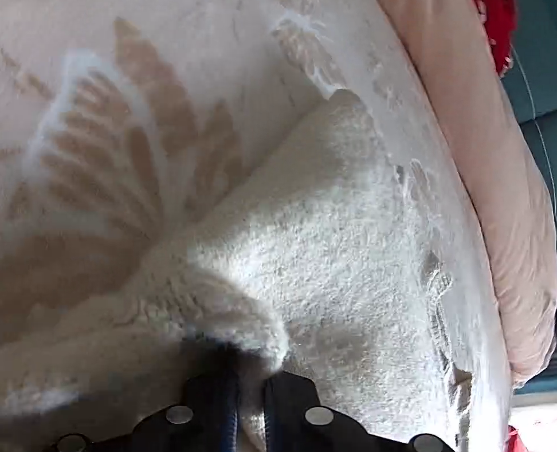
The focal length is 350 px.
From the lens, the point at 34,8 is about 8 centimetres away.
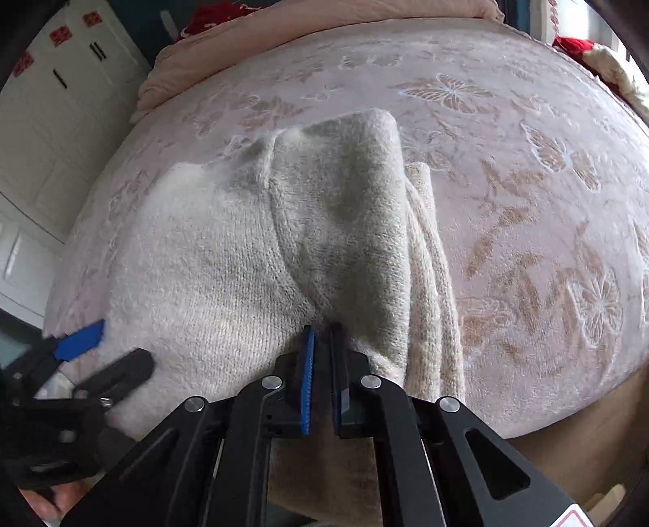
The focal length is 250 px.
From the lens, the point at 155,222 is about 15 centimetres away.
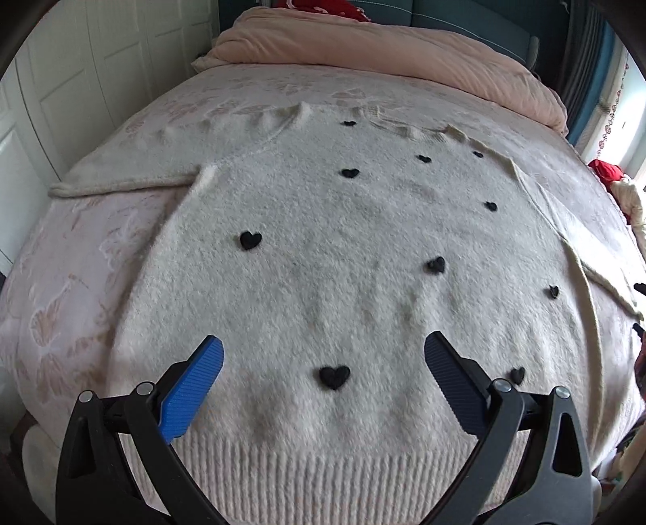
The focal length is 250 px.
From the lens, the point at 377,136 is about 33 centimetres away.
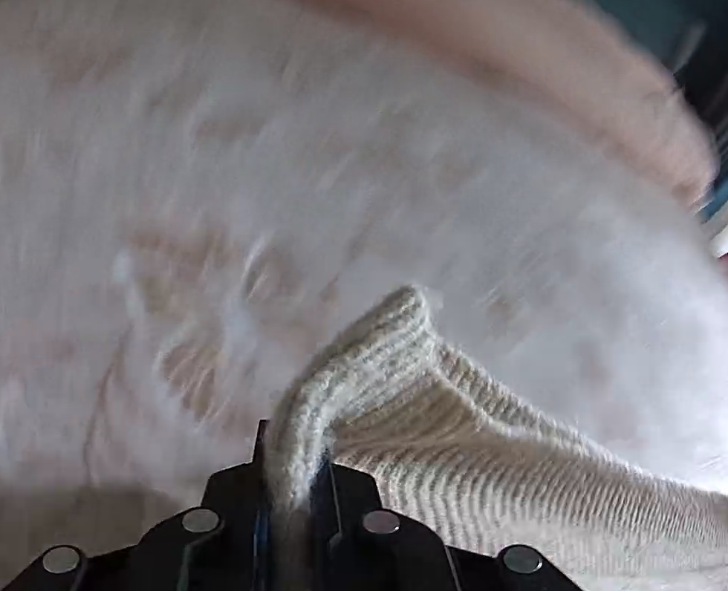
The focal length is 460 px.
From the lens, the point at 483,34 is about 75 centimetres away.
